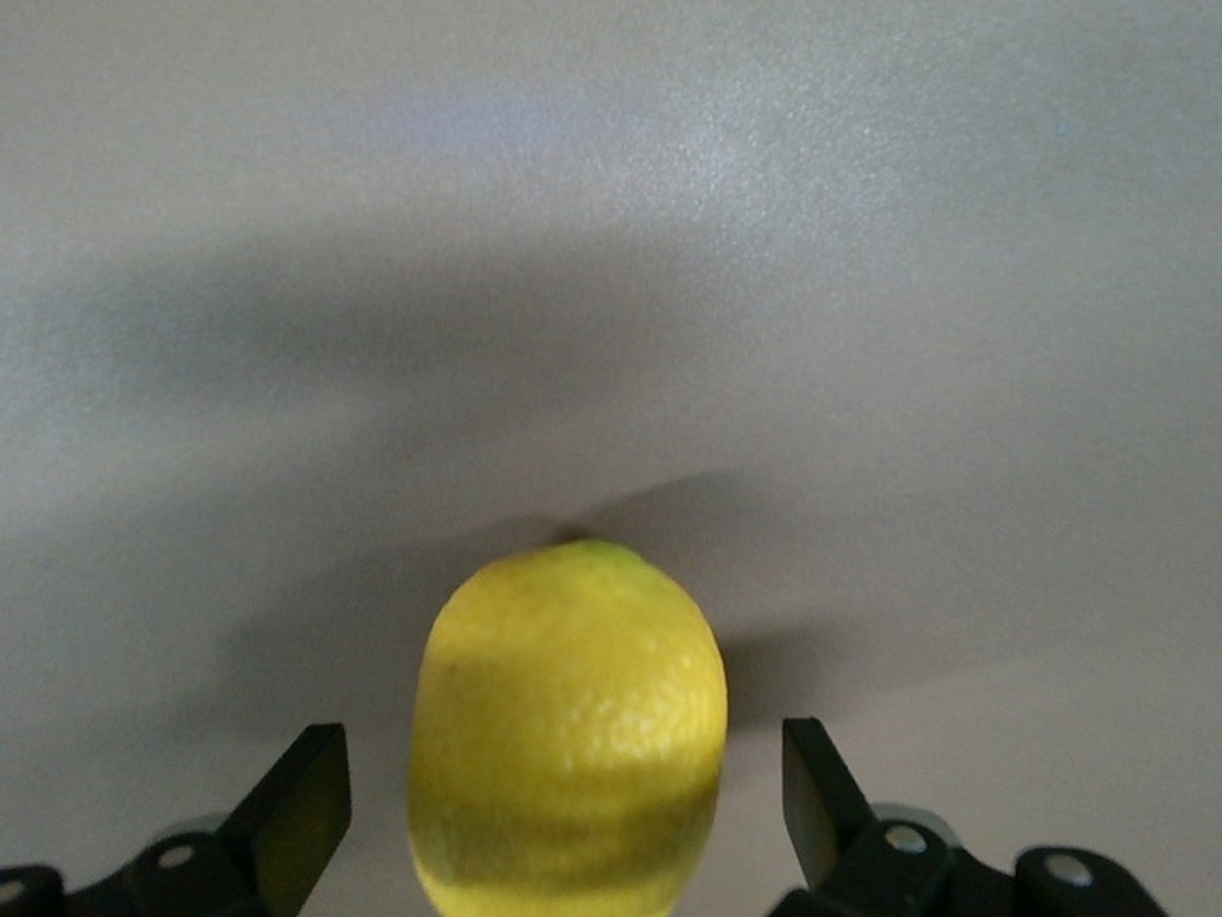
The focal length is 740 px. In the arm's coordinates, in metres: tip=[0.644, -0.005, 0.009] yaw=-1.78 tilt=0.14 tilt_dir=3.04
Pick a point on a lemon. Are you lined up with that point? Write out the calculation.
Lemon: pixel (569, 721)
Going straight down, the gripper lands at: (567, 730)
Error right in the picture: about 0.002 m
Error up in the picture: about 0.027 m
Picture right, in the arm's axes = (cos(yaw), sin(yaw)) = (cos(-1.78), sin(-1.78)) = (-0.208, -0.978)
Picture up, in the arm's axes = (-sin(yaw), cos(yaw)) = (0.978, -0.208)
Move = error right * picture right + error up * picture up = 0.002 * (-0.208, -0.978) + 0.027 * (0.978, -0.208) = (0.026, -0.008) m
Goal = tip + move = (0.644, -0.005) + (0.026, -0.008) = (0.670, -0.013) m
Distance to move = sqrt(0.026^2 + (-0.008)^2) = 0.027 m
Lined up (within 0.02 m)? 0.027 >= 0.02, so no
